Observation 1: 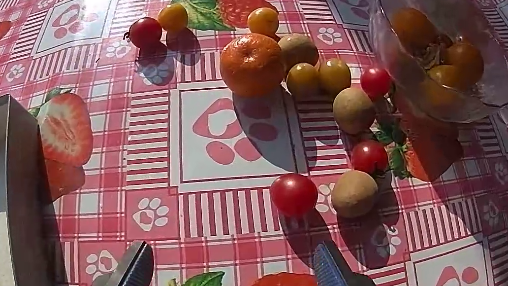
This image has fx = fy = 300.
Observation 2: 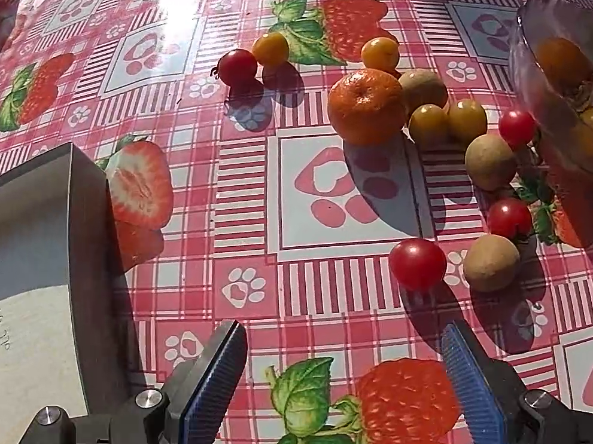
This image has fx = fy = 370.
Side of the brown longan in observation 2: right.
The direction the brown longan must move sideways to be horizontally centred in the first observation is left.
